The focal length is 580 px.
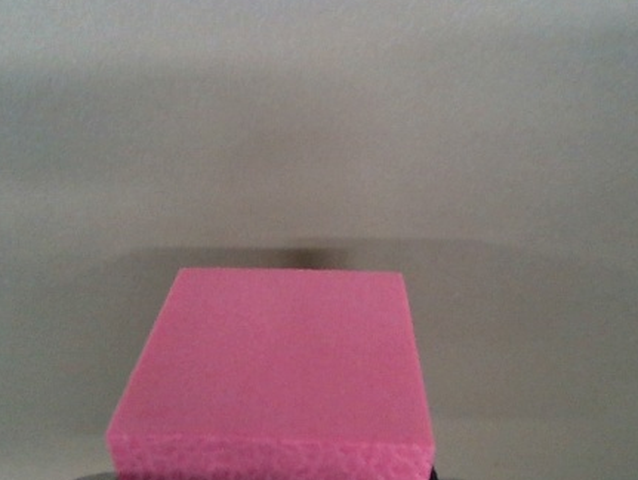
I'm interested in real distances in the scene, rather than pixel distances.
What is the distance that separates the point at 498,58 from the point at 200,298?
0.11 m

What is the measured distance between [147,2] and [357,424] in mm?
123

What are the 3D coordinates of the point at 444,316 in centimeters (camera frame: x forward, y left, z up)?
(19.8, -4.4, -2.6)

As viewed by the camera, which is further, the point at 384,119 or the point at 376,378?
the point at 384,119

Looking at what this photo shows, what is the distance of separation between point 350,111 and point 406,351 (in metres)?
0.08

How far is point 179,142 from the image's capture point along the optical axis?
172 mm

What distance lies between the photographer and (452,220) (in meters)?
0.18

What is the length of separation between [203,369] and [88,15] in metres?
0.10

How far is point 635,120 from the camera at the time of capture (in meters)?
0.17

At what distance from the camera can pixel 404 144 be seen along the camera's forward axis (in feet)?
0.57

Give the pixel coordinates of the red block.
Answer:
(277, 396)

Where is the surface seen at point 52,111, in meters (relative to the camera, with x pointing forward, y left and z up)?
(0.170, 0.079, 0.038)

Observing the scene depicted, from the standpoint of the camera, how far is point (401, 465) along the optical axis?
0.11 meters

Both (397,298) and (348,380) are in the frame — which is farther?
(397,298)

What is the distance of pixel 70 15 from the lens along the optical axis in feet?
0.52

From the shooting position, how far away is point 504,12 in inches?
6.21

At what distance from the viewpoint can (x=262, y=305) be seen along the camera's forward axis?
141 millimetres

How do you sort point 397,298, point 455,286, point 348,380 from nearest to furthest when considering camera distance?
point 348,380, point 397,298, point 455,286
